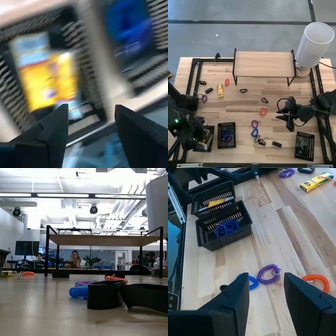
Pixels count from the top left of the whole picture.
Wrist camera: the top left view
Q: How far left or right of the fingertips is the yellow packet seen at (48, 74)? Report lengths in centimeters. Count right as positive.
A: -4.6
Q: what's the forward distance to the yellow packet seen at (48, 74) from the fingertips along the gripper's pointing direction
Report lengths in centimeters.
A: 8.7
